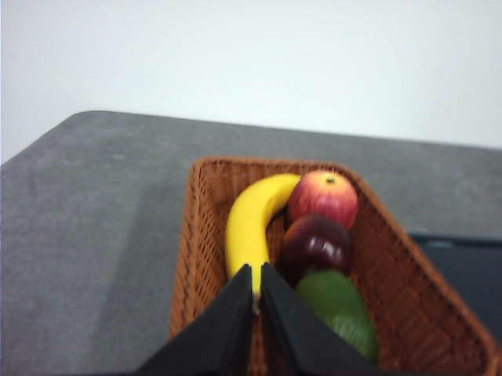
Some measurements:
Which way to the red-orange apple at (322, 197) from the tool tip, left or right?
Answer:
right
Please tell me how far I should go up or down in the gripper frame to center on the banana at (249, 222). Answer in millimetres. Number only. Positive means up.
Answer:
-70
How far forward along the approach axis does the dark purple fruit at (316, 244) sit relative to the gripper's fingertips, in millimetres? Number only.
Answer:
150
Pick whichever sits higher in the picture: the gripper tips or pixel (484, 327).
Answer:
the gripper tips
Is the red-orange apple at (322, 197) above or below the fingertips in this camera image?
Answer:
above
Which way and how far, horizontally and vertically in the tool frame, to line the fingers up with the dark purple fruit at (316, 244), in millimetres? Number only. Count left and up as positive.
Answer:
(-47, -73)
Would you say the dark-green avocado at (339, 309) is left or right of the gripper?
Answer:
right
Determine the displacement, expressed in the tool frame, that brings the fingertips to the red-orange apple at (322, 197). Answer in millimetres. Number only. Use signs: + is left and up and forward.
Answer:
(-61, -56, 209)
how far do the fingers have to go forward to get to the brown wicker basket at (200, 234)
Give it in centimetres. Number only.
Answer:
14.8
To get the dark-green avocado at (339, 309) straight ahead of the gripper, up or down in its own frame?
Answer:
down
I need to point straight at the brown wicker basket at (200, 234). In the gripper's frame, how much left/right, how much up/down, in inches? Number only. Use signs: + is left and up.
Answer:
(1.8, -2.5)
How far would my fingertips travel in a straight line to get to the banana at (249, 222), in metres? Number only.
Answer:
0.199
